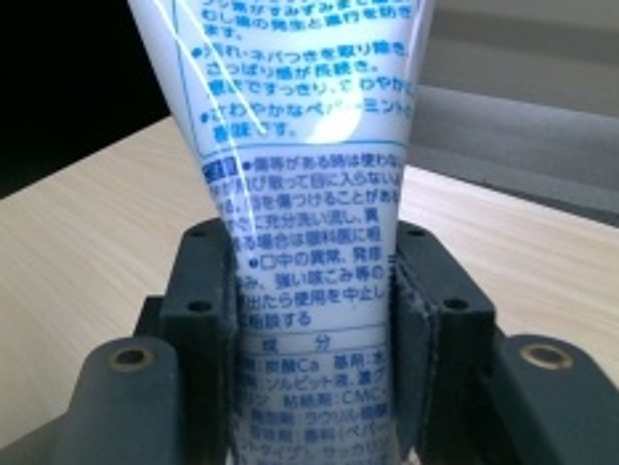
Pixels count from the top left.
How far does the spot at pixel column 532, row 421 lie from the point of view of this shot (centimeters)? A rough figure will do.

Somewhere near 6cm.

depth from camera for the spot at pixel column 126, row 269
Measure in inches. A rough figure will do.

17in from the camera.

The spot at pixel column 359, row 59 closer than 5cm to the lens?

Nope

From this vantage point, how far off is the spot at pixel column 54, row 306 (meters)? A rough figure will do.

Roughly 0.40m.

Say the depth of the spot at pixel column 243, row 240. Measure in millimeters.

89mm from the camera.

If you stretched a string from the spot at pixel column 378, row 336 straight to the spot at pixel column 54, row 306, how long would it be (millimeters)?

The distance is about 366mm.

